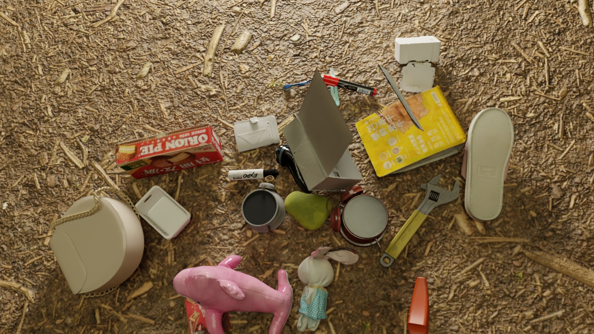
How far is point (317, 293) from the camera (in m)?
0.887
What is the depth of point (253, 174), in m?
1.058
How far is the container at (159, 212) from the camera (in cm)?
103.9
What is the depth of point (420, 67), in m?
1.070
